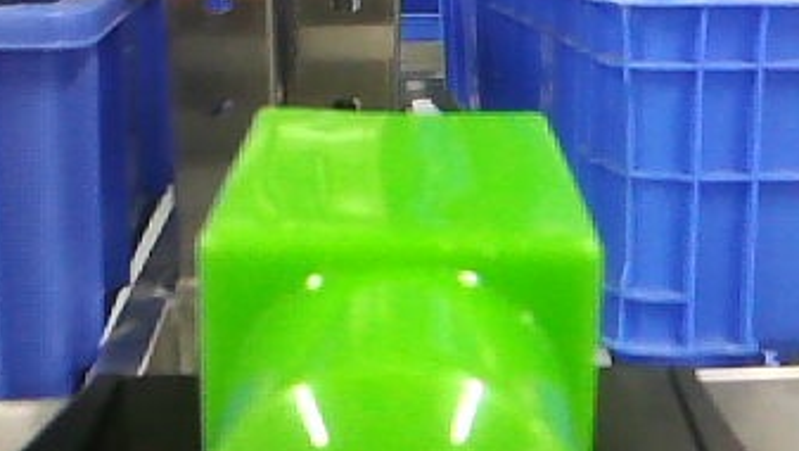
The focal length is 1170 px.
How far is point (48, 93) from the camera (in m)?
0.444
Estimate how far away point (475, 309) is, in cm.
8.6
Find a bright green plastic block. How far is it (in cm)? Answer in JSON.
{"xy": [394, 283], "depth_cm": 8.6}
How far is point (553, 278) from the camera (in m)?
0.088
